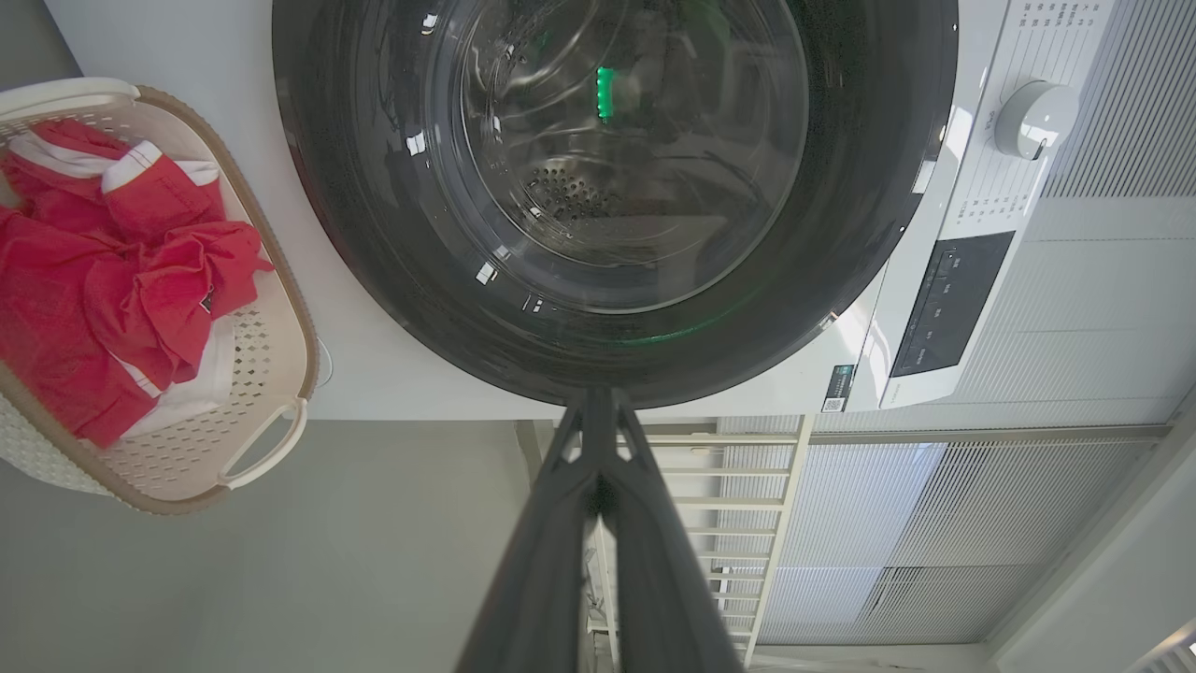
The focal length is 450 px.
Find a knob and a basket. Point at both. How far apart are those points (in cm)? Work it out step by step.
Knob: pixel (1035, 120), depth ≈ 33.7 cm
Basket: pixel (163, 468), depth ≈ 37.6 cm
Gap in the image plane ≈ 77.9 cm
Depth gap = 37.6 − 33.7 = 3.9 cm
Distance = √(gap in the image plane² + depth gap²) = √(77.9² + 3.9²) = 78.0 cm
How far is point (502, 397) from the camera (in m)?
0.495
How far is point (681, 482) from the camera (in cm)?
187.5
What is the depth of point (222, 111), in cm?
39.0
